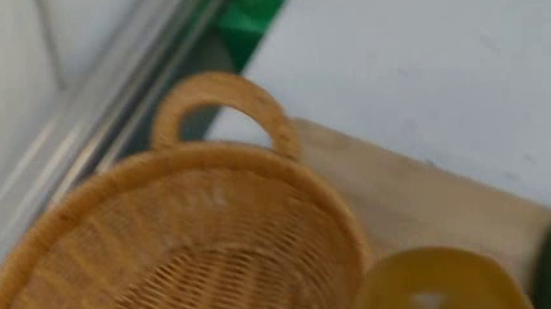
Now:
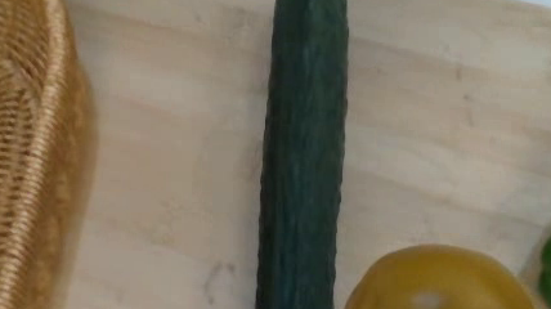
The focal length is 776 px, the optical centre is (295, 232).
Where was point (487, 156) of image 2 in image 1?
out of view
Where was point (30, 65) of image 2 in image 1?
[318, 278]
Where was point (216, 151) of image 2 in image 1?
out of view
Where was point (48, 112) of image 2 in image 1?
out of view
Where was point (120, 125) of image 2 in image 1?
out of view
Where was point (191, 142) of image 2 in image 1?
out of view
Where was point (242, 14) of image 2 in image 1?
[497, 255]
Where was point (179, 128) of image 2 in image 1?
out of view
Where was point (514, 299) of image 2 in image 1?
moved
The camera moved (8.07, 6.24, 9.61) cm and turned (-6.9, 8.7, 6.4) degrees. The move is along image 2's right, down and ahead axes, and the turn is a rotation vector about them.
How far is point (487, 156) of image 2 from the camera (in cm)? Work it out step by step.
Match in image 1: out of view, so can't triangulate
Depth by eye ≈ 37.2 cm
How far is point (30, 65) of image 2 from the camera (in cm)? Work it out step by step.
Match in image 1: (318, 278)
Lens distortion: small
Corrected for the turn = (318, 278) rotated by (6.9, -8.7, -6.4) degrees = (200, 188)
Parallax in x = 200 - 30 = 170 px
Pixels from centre = 200 - 295 = -95 px
Depth = (focal length × move right - pixels from centre × move ahead) / parallax = (776 × 8.07 - (-95) × 9.61) / 170 = (6262.32 - (-912.95)) / 170 = 7175.27 / 170 = 42.2 cm
